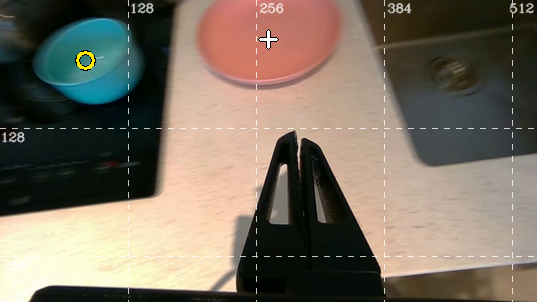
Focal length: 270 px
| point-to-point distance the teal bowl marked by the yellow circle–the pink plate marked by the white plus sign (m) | 0.262 |
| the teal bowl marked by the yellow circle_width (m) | 0.115 |
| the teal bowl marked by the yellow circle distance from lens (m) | 0.384 |
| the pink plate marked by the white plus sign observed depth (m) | 0.403 |
